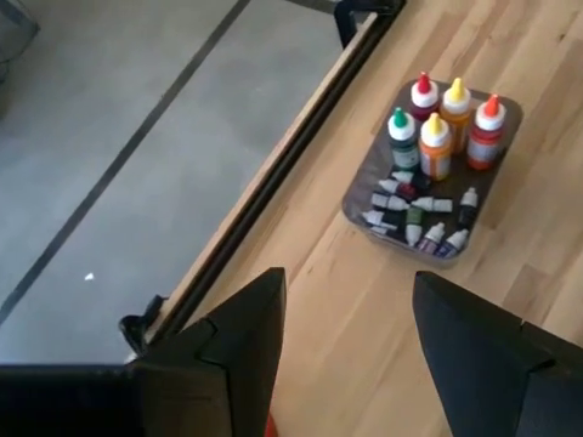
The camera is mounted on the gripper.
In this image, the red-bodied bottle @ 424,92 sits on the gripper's right.
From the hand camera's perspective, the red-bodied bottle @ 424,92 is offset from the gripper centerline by 1.6 in up.
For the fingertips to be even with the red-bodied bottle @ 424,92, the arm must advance 14.0 in.
